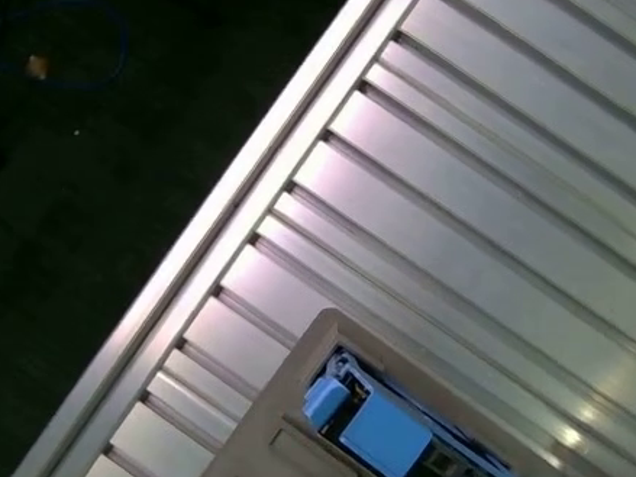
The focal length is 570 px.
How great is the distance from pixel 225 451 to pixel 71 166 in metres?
0.986

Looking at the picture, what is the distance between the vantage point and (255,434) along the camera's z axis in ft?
1.118

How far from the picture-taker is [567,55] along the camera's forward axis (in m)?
0.366

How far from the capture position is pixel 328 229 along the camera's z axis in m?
0.362

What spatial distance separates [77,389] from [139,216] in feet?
2.758

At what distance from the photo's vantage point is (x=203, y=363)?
356mm

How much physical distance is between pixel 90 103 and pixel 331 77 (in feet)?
3.146

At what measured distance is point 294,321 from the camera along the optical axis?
356 mm

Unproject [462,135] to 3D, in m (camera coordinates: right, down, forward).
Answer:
(0.092, -0.065, 0.365)

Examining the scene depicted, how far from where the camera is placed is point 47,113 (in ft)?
3.919

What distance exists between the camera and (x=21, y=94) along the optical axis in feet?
3.941

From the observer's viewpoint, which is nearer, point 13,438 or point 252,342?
point 252,342

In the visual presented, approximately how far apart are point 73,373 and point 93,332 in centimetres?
8.9

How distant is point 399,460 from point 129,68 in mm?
1166

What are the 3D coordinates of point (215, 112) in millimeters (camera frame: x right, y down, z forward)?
(-207, -253, 1177)

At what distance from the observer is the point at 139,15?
3.973 ft

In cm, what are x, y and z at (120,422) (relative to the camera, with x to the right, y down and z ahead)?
(-12.3, 11.5, 35.4)

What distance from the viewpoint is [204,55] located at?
3.918ft

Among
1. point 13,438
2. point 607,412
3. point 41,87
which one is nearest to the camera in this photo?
point 607,412

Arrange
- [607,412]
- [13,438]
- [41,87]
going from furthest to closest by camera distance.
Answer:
[41,87]
[13,438]
[607,412]

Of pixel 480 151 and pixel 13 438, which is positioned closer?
pixel 480 151

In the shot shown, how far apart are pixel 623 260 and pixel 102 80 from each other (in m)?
1.108

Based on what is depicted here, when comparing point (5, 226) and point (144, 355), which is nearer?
point (144, 355)
